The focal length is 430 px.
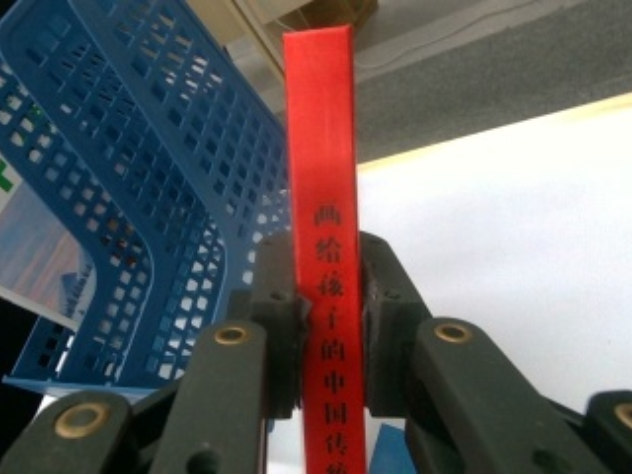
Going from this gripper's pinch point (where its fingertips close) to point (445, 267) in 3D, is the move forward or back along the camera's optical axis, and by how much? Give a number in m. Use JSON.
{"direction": "forward", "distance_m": 0.215}

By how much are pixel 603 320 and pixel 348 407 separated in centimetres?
23.7

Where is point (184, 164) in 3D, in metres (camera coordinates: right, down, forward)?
(-0.090, -0.049, 0.286)

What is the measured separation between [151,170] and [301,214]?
12.50 inches

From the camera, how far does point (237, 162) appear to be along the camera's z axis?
13.31 inches

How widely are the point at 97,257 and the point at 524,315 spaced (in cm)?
35.9

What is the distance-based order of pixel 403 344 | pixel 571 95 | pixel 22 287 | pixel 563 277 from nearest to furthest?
pixel 403 344
pixel 563 277
pixel 22 287
pixel 571 95

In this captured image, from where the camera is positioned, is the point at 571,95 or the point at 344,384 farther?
the point at 571,95

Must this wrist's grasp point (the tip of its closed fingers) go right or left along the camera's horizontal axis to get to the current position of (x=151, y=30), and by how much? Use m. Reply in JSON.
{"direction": "left", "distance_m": 0.110}

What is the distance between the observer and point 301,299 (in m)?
0.09

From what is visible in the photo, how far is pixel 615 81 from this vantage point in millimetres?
1147

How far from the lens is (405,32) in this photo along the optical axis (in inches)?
66.88

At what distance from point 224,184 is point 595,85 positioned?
1.21 m

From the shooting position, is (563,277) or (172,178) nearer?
(563,277)

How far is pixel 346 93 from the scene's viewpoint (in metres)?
0.08

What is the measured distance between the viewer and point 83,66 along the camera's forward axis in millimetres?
321

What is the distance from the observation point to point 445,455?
0.07m

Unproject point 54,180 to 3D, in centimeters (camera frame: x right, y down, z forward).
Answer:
(-23.7, -5.1, 36.8)

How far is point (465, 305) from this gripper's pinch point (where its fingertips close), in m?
0.22

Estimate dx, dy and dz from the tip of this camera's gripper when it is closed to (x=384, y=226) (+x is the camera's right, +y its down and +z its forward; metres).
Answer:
(0.059, -0.016, 0.263)

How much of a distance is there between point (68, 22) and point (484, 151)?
1.142 ft

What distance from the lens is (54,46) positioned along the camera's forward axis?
302mm

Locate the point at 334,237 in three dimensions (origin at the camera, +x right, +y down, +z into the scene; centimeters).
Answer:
(0.4, 0.0, 8.5)

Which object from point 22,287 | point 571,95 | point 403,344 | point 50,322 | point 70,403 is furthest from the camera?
point 571,95

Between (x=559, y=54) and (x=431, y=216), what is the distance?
1.20 metres

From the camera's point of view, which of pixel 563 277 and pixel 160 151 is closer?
pixel 563 277

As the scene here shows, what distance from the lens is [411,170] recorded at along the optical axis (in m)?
0.40
